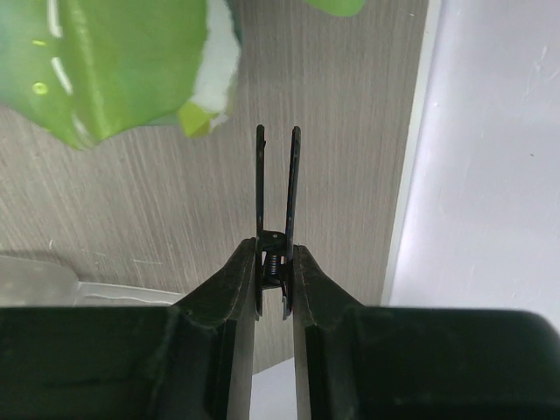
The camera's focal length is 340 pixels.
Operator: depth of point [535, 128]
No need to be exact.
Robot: about 321 millimetres
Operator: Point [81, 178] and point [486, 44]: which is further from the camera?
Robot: point [486, 44]
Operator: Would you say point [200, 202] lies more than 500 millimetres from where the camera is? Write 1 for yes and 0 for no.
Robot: 0
